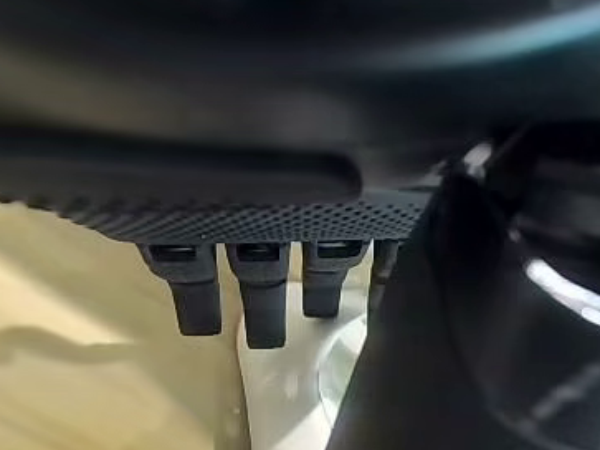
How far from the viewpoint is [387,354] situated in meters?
0.07

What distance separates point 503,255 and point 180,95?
0.04 metres

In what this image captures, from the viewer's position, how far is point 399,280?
0.223 ft

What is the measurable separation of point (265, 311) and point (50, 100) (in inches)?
3.96

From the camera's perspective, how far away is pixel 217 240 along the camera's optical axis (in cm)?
9.4

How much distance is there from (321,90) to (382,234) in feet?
0.13

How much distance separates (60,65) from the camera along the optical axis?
0.175 feet

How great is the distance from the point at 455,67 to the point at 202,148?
0.096ft

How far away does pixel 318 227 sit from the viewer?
3.41 inches

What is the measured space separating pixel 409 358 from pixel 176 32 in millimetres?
46

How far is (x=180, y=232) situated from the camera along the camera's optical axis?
3.54 inches

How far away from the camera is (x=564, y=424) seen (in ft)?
0.18

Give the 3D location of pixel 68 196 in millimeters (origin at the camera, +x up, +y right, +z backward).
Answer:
(3, -30, -66)

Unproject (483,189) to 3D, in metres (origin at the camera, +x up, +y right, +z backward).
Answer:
(0.004, 0.022, -0.062)

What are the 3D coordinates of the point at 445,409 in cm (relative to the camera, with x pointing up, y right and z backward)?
(-2.3, 1.8, -5.9)

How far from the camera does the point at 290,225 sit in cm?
8.6

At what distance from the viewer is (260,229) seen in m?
0.09

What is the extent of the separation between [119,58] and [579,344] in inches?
2.18
